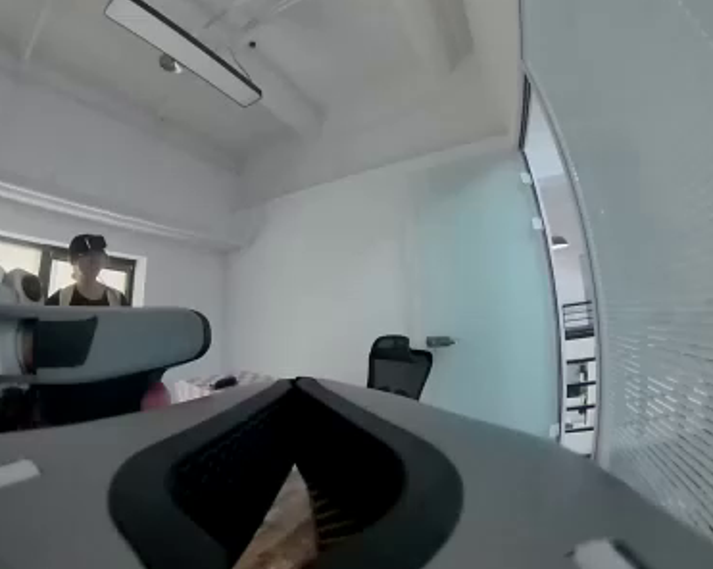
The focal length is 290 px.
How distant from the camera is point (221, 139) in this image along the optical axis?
308.5 cm

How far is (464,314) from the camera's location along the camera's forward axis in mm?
2222

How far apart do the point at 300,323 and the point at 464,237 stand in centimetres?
169.3

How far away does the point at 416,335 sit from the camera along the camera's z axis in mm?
2367

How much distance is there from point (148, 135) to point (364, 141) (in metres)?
2.36

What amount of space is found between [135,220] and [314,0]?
2.40 m

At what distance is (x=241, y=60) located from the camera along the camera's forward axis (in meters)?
1.93

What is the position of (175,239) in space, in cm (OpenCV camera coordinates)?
(-199.1, -46.1, 279.3)

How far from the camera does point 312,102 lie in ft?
9.22

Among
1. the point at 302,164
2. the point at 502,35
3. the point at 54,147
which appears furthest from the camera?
the point at 302,164

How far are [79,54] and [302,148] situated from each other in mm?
2567

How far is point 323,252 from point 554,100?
2.21 metres

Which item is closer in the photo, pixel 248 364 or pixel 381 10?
pixel 381 10

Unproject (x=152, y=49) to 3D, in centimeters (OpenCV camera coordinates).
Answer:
(-172.9, -204.0, 162.7)

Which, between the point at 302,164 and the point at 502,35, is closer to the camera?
the point at 502,35

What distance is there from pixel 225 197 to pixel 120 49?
6.844 ft

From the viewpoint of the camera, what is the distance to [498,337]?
2103 mm

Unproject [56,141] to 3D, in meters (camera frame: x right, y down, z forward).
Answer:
(-2.650, -1.205, 1.545)

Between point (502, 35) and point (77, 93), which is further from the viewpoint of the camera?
point (77, 93)

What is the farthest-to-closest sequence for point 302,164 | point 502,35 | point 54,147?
point 302,164, point 54,147, point 502,35

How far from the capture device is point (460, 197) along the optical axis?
7.533 ft

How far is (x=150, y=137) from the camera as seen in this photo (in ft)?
7.80

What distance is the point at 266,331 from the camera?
9.946ft
